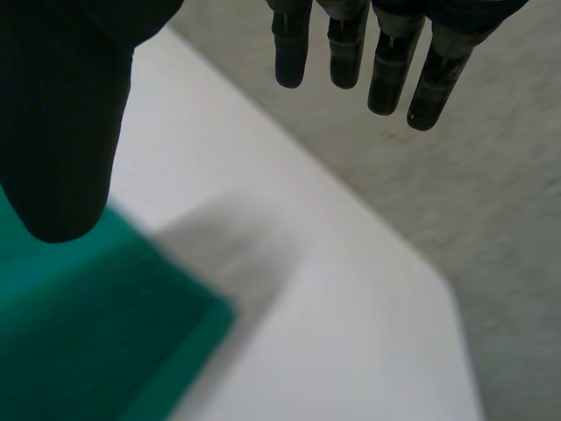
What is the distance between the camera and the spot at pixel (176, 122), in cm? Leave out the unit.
36.4
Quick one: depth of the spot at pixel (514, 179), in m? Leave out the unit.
0.499
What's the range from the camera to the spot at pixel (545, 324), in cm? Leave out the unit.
55.5
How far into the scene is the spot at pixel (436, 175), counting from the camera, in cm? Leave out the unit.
53.3
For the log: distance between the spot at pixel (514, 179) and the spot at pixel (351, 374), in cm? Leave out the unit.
40.7
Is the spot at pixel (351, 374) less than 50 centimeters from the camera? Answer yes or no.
Yes
